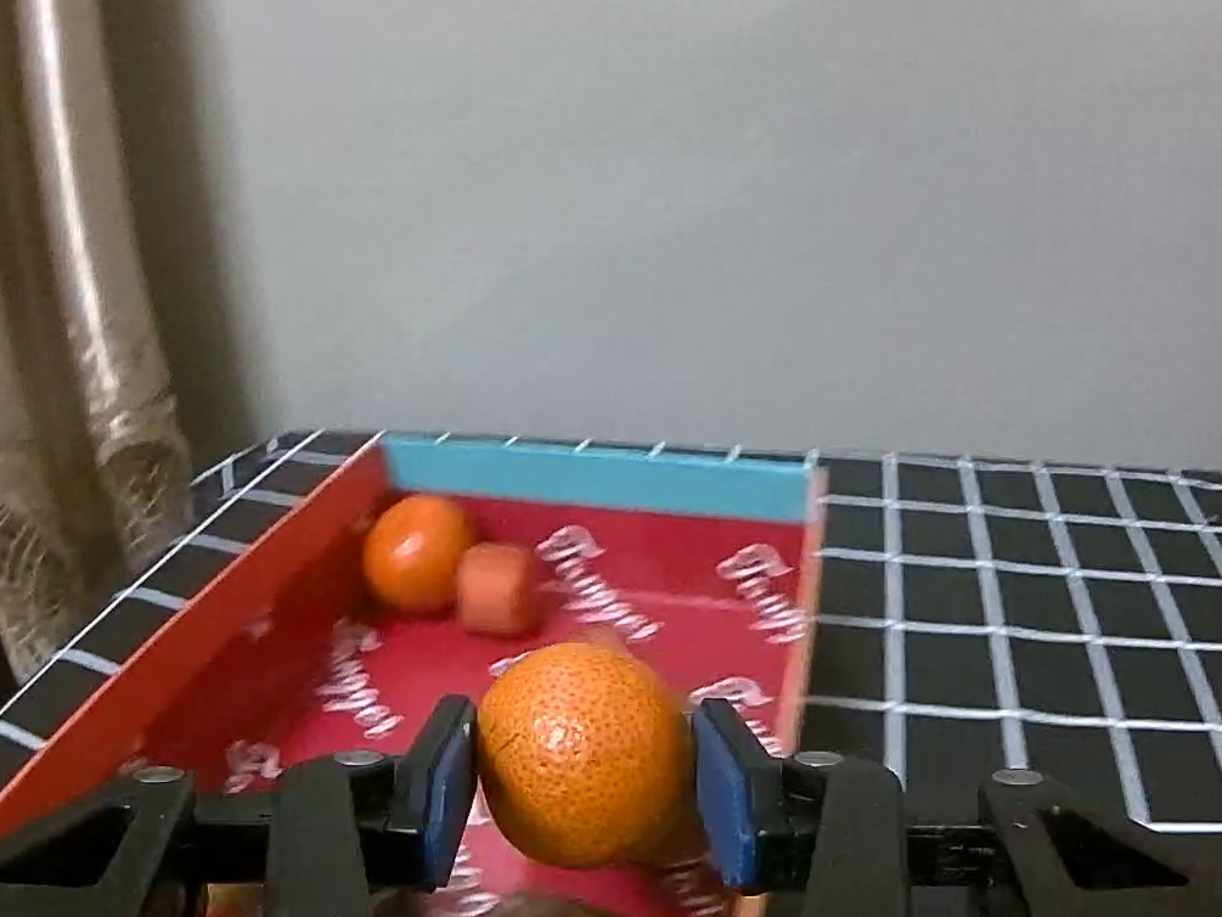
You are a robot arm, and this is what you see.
Question: The small pinkish-red fruit at pixel (496, 589) is where the red box at pixel (186, 635) has to end up. Which way does it move, left or right?
Answer: Right

Question: Is the small pinkish-red fruit at pixel (496, 589) over 0.048 meters wide?
Answer: No

